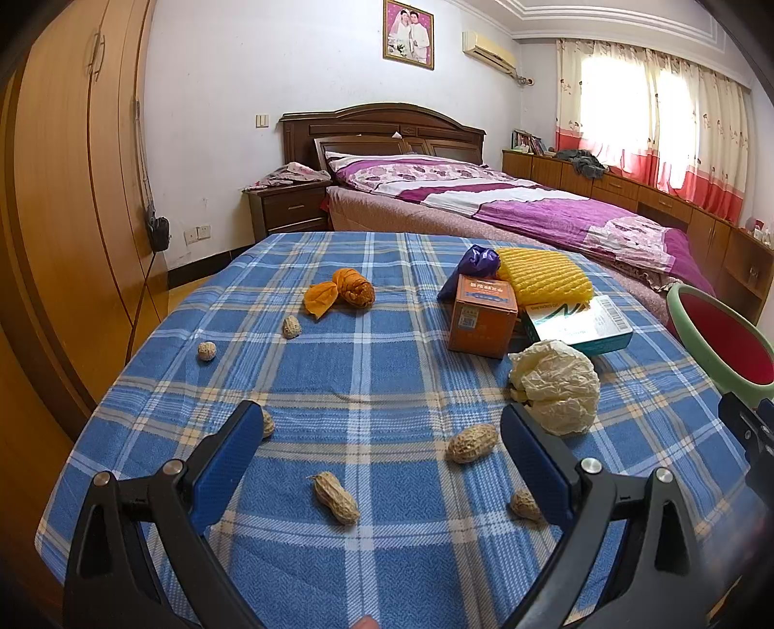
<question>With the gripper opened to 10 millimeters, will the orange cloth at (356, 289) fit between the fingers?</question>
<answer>no</answer>
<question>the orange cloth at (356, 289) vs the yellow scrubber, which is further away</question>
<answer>the orange cloth</answer>
